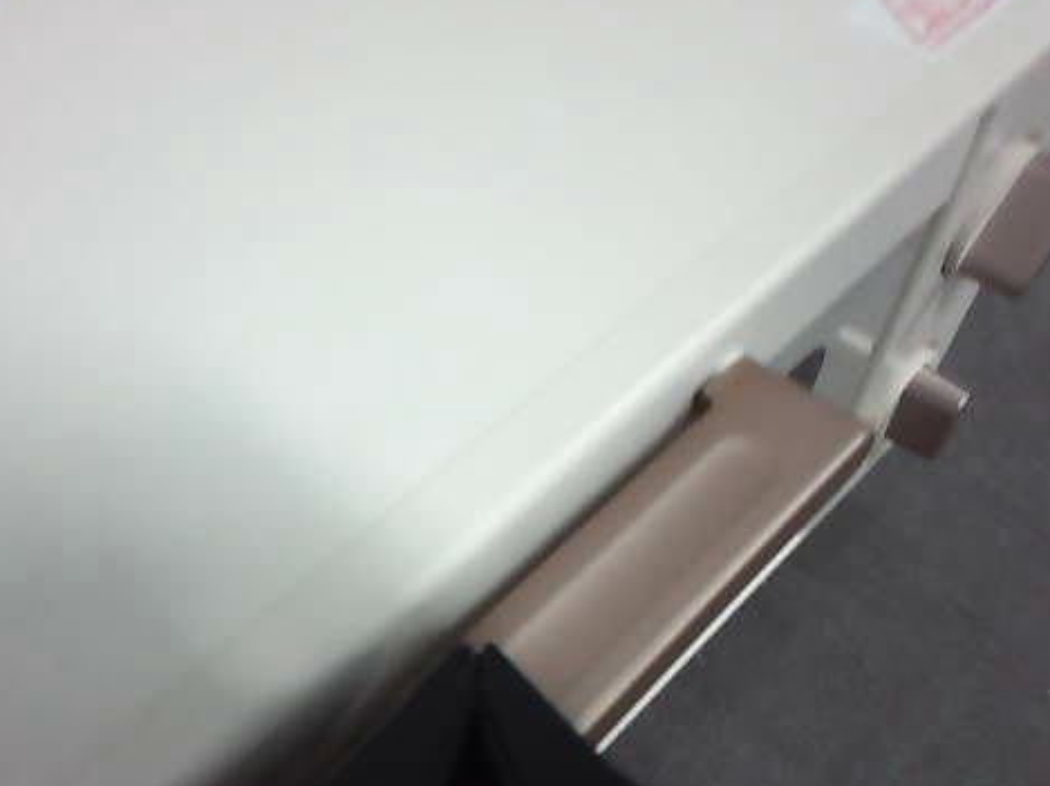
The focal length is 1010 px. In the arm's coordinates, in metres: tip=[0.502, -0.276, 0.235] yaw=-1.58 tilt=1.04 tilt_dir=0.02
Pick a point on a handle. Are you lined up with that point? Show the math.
Handle: pixel (681, 545)
Where the gripper would land if lowered vertically: (485, 744)
Error right in the picture: about 0.031 m
Error up in the picture: about 0.037 m
Picture right, in the arm's axes = (cos(yaw), sin(yaw)) = (cos(-1.58), sin(-1.58)) = (-0.009, -1.000)
Picture up, in the arm's axes = (-sin(yaw), cos(yaw)) = (1.000, -0.009)
Move = error right * picture right + error up * picture up = 0.031 * (-0.009, -1.000) + 0.037 * (1.000, -0.009) = (0.037, -0.031) m
New position = tip + move = (0.502, -0.276) + (0.037, -0.031) = (0.539, -0.307) m
Distance to move = sqrt(0.037^2 + (-0.031)^2) = 0.048 m
Lined up (within 0.02 m)? 0.048 >= 0.02, so no
